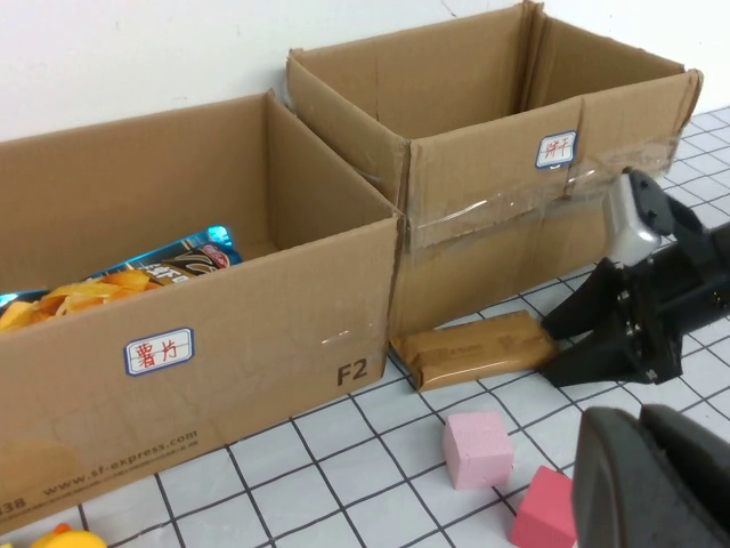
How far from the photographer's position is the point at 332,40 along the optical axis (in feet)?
1.903

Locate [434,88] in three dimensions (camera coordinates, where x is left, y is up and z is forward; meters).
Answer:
(-0.066, 0.176, 0.624)

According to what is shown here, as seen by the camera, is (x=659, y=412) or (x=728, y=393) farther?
(x=728, y=393)

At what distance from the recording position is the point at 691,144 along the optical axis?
0.851 m

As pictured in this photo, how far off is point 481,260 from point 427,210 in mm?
96

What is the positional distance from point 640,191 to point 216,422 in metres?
0.307

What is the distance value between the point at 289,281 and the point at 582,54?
0.375 m

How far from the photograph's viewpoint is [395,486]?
0.455 metres

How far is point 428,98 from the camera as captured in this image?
0.626 metres

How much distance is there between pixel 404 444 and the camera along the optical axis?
482mm

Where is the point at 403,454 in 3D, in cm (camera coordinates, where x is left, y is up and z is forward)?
(-2.9, -11.8, 47.5)

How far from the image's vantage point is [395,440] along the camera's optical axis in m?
0.484

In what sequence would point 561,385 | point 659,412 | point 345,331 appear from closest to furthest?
point 659,412 < point 345,331 < point 561,385

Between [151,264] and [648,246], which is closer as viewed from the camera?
[648,246]

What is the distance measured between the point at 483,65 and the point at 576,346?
28.8 cm

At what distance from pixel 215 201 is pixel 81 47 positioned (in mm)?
159

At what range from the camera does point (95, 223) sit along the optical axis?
21.83 inches

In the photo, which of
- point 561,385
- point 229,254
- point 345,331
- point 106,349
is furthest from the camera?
point 229,254

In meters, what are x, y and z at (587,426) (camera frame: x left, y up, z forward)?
(-0.035, -0.022, 0.107)

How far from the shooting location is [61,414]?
38.0cm

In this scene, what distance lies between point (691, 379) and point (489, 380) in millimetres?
158

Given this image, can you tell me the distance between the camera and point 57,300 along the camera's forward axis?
1.618ft
